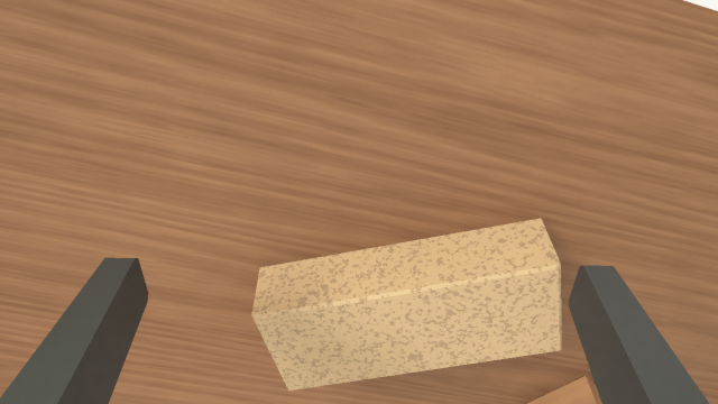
Along the viewing direction, how far away is the box at 412,305? Use millimeters. Tell me briefly.

156 millimetres from the camera.

Estimate the camera's range to the point at 295,174. Use millimeters. Answer in a sentence.

The depth is 154 millimetres.

What's the camera's distance to the point at 374,333? Use millimeters. Tell me briefly.

Approximately 162 millimetres.

For the log: distance between the point at 374,333 and the box at 412,305? Use millimeters. Tell me briefly.

Estimated: 15 millimetres.

Tell me how far into the scene the point at 128,157 sits, measured from the camera. Use millimeters. Tell me briefly.

About 150 millimetres from the camera.

Quick sanity check: the point at 380,246 more than 400 millimetres out from the camera?

no

Am I right that the point at 52,218 is closer to the camera than the point at 410,65, or not?

no

how far is the point at 295,174 from the point at 410,65 in real life
Use millimeters. Tell me briefly.

Just about 42 millimetres.

